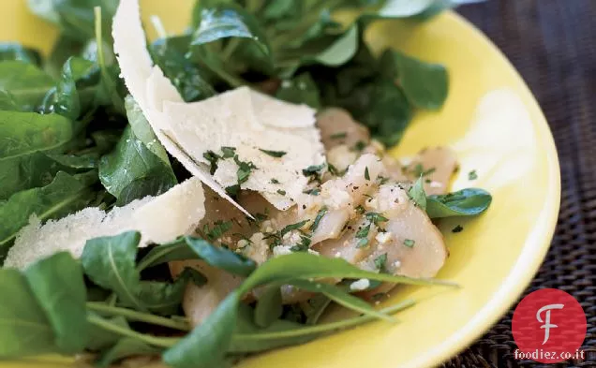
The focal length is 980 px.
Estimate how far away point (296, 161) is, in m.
0.395
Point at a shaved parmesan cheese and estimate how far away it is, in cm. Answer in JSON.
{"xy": [116, 221], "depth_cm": 34.1}
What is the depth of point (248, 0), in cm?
47.2
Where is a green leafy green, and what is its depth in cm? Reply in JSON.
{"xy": [200, 253], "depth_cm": 32.3}
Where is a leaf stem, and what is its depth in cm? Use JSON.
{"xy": [321, 328], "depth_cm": 33.3}
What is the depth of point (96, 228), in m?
0.341
